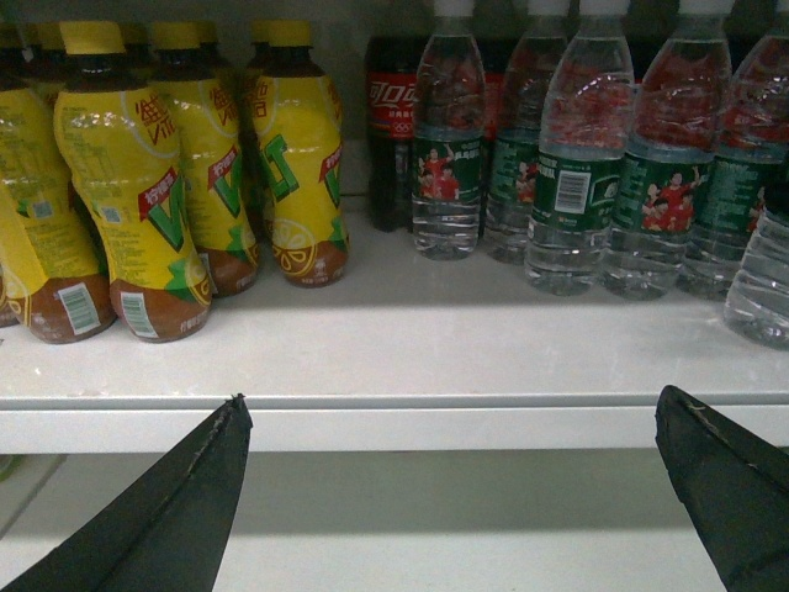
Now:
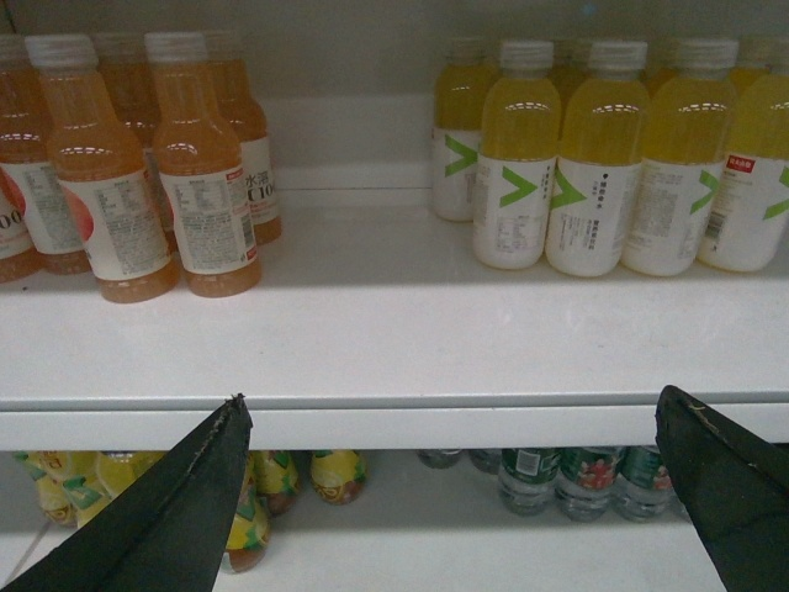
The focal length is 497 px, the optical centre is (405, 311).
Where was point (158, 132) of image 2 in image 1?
out of view
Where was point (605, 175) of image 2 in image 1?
out of view
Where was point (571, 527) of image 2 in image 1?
[627, 306]
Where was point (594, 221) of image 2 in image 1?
out of view
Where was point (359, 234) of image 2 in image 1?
out of view
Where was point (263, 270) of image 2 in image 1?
out of view
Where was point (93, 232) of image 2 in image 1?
out of view
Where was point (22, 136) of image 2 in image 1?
out of view
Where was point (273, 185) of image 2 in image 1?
out of view
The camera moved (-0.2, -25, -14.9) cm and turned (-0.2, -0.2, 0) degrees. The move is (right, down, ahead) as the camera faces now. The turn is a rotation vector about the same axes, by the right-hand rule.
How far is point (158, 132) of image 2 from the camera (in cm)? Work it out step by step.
Match in image 1: out of view, so can't triangulate
Depth by eye ≈ 36.2 cm
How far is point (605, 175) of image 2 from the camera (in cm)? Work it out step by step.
Match in image 1: out of view, so can't triangulate
Depth by eye ≈ 38.0 cm
